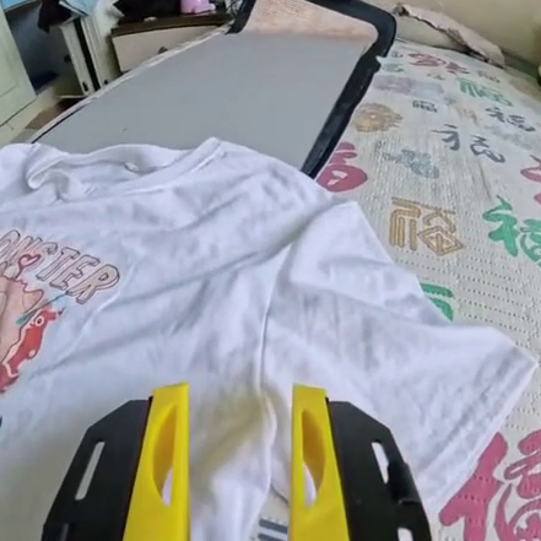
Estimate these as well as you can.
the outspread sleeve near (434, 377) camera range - 278 mm
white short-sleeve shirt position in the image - (139, 291)
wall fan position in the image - not found
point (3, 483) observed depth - 187 mm
